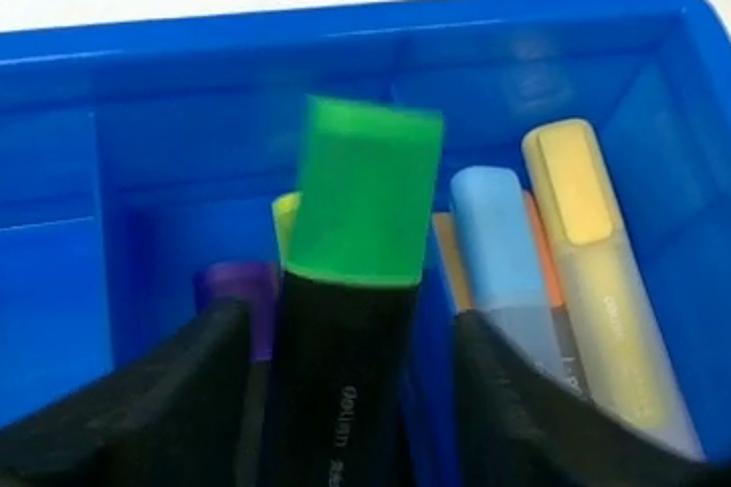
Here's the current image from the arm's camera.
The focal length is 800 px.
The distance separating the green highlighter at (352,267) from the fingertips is 1.8 cm.
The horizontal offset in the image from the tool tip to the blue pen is 4.0 cm right.
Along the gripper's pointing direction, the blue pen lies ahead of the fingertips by 6.5 cm.
